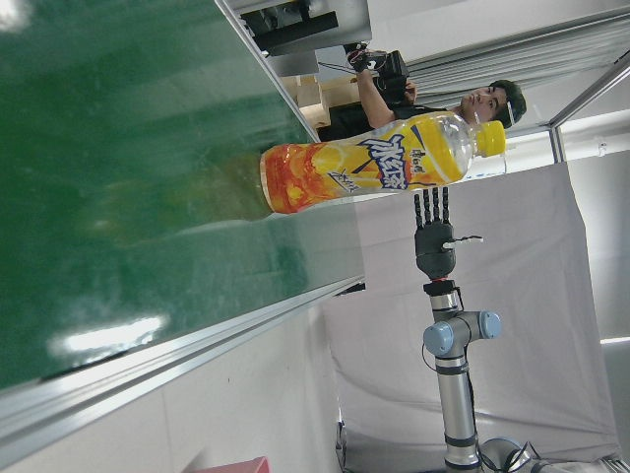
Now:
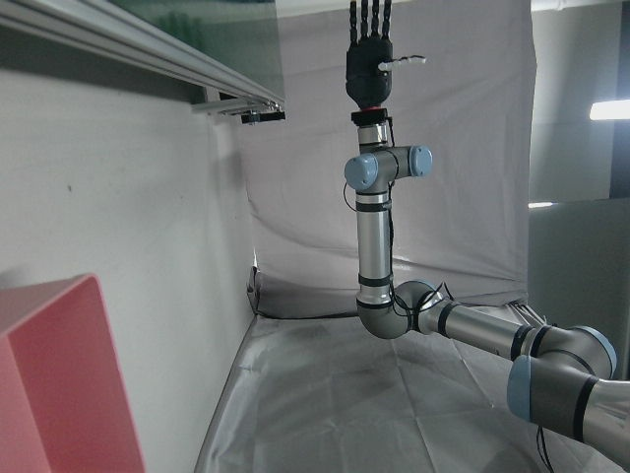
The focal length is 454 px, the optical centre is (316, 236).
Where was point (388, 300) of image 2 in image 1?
[475, 460]
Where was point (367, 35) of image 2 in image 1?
[431, 221]
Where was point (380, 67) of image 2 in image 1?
[444, 246]
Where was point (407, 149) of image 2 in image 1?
[476, 314]
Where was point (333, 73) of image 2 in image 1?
[401, 244]
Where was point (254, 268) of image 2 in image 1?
[339, 423]
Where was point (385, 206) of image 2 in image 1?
[463, 369]
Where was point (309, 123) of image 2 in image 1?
[383, 287]
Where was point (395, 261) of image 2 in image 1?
[477, 416]
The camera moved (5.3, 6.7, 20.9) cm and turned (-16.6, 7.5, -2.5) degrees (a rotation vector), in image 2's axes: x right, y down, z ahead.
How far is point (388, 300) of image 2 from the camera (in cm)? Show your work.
Match in image 1: (475, 460)
Lens distortion: small
Corrected for the turn = (475, 460) rotated by (16.6, -7.5, 2.5) degrees = (394, 313)
Parallax in y = 313 - 300 = 13 px
Pixels from centre = 313 - 236 = 77 px
Depth = (focal length * move down - pixels from centre * move ahead) / parallax = (454 * 6.7 - 77 * 20.9) / 13 = (3041.8 - 1609.3) / 13 = 1432.5 / 13 = 110.2 cm
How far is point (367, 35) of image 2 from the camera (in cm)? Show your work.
Match in image 1: (431, 221)
Lens distortion: small
Corrected for the turn = (431, 221) rotated by (16.6, -7.5, 2.5) degrees = (377, 90)
Parallax in y = 90 - 35 = 55 px
Pixels from centre = 90 - 236 = -146 px
Depth = (focal length * move down - pixels from centre * move ahead) / parallax = (454 * 6.7 - (-146) * 20.9) / 55 = (3041.8 - (-3051.4)) / 55 = 6093.2 / 55 = 110.8 cm
